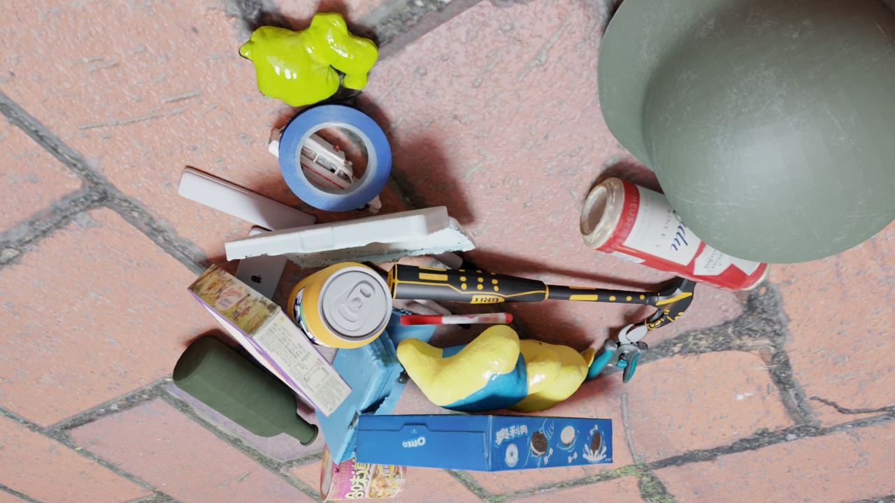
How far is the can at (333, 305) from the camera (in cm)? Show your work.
Edges: (287, 305), (392, 305)
True size: about 10.3 cm
Apparent size = 392 - 287 = 105 px
Focal length: about 640 px
Depth = focal length * true size / apparent size = 640 * 10.3 / 105 = 62.8 cm
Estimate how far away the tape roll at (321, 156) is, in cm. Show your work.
Edges: (270, 152), (391, 152)
True size: about 10.2 cm
Apparent size = 391 - 270 = 121 px
Depth = focal length * true size / apparent size = 640 * 10.2 / 121 = 54.0 cm
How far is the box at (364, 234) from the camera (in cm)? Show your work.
Edges: (227, 259), (460, 227)
True size: about 21.7 cm
Apparent size = sqrt((460 - 227)^2 + (259 - 227)^2) = 235 px
Depth = focal length * true size / apparent size = 640 * 21.7 / 235 = 59.1 cm
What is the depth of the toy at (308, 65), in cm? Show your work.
Edges: (255, 77), (377, 48)
True size: about 9.8 cm
Apparent size = sqrt((377 - 255)^2 + (77 - 48)^2) = 125 px
Depth = focal length * true size / apparent size = 640 * 9.8 / 125 = 50.2 cm
